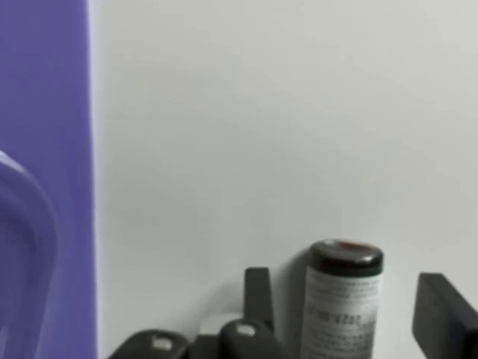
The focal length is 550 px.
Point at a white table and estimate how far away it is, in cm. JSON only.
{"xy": [438, 120], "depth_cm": 19.0}
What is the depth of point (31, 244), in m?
0.158
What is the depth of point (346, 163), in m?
0.184
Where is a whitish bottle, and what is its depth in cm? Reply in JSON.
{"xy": [341, 321], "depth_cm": 17.0}
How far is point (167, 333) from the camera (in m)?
0.120
